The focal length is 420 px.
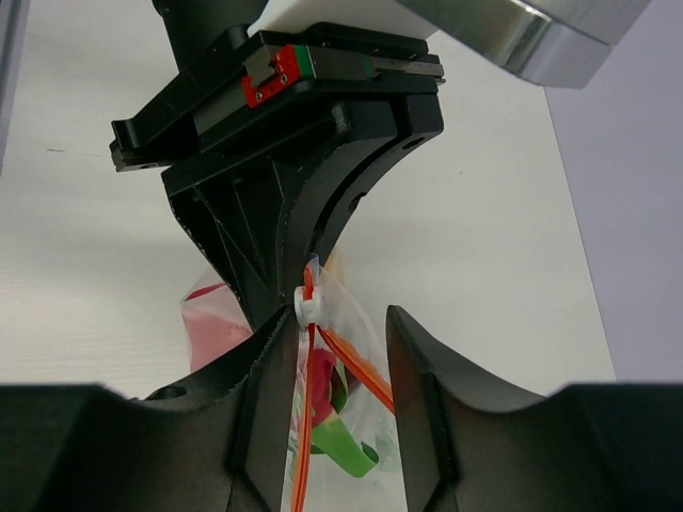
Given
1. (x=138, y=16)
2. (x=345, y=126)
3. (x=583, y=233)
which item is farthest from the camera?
(x=583, y=233)

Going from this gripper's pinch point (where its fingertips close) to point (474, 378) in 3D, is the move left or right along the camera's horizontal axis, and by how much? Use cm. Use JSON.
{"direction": "right", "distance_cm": 2.7}

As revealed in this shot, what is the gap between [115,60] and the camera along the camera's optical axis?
0.462m

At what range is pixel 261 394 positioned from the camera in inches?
3.28

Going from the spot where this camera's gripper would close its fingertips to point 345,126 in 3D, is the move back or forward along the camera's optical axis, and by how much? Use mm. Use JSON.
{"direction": "back", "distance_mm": 47}

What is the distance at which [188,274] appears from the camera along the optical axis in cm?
41.7

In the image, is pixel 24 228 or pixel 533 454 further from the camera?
pixel 24 228

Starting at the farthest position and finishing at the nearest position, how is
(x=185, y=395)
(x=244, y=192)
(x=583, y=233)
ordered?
1. (x=583, y=233)
2. (x=244, y=192)
3. (x=185, y=395)

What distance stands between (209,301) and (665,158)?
1.762ft

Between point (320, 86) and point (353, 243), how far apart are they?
0.388m

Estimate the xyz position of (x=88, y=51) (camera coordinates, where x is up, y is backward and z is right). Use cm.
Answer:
(23.0, -45.5, -28.4)

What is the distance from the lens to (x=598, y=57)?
8.4 centimetres

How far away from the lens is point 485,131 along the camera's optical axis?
60.2 centimetres

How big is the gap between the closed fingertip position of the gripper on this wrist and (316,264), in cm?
2.4

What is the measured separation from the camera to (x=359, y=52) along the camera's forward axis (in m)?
0.107

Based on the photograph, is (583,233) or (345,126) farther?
(583,233)

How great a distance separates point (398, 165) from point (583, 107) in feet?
0.995

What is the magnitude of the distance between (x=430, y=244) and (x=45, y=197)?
41.3cm

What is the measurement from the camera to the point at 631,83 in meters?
0.533

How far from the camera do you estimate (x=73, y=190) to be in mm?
408

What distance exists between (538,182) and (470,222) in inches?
5.79

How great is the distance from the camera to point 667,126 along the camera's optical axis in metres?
0.489

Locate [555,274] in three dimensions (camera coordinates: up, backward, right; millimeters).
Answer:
(-19, -562, 283)

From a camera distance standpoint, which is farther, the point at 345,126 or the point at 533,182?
the point at 533,182

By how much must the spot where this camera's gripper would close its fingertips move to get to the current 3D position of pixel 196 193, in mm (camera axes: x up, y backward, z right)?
(46, -16, -57)

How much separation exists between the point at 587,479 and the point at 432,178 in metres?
0.537

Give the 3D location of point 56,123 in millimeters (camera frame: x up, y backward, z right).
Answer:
(140, -422, -296)
